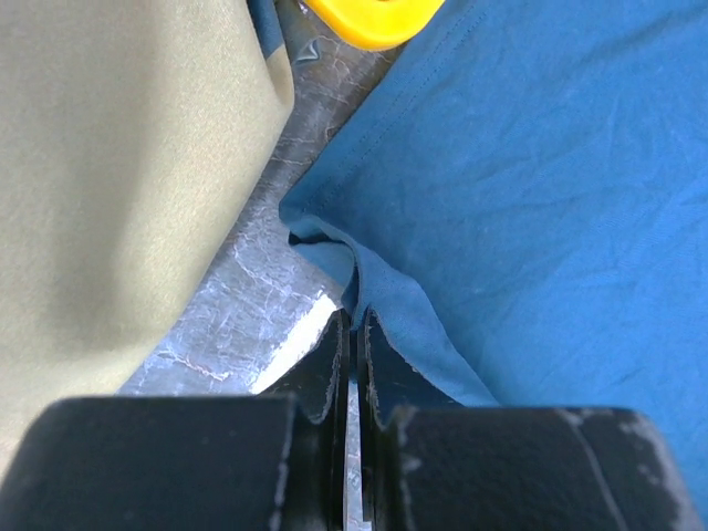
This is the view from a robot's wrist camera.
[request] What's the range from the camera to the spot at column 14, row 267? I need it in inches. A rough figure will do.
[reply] 4
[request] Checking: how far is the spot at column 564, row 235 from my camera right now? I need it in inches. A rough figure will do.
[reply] 9
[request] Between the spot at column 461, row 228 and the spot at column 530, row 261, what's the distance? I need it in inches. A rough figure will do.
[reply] 2
